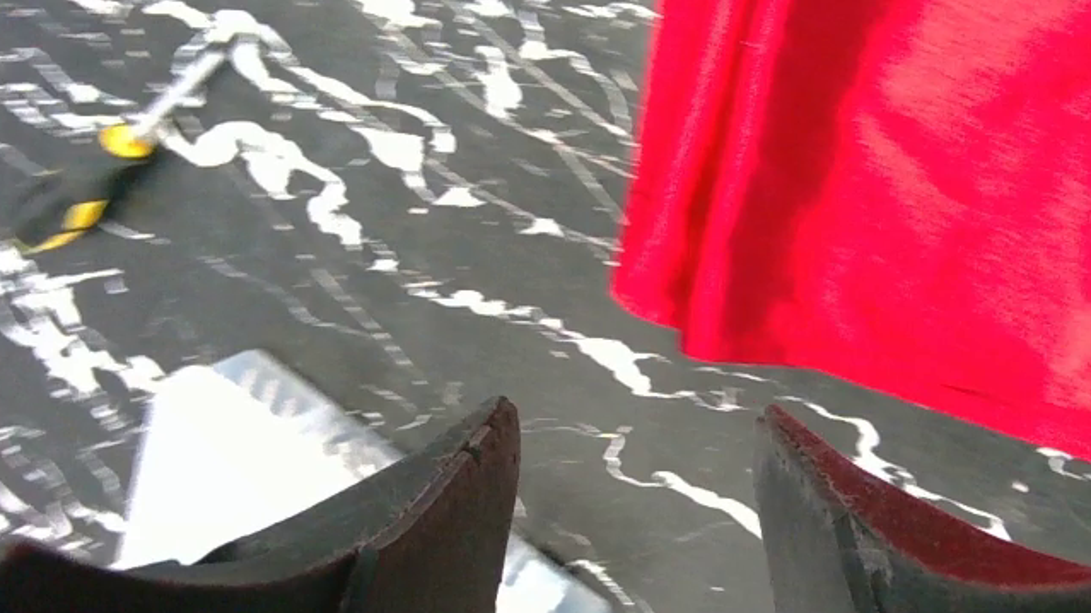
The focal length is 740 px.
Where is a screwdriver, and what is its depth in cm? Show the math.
Position in the image: (67, 197)
Edge pixels: (107, 127), (141, 173)
Size in pixels = sqrt((141 - 107)**2 + (173 - 127)**2) = 57 px
Real size ~ 2.3 cm
Distance = focal length * real size / size in pixels = 740 * 2.3 / 57 = 29.9 cm
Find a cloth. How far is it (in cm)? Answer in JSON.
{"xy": [1006, 197], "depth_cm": 20.4}
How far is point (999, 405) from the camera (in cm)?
22.3
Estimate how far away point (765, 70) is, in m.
0.200
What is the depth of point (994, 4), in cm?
19.0
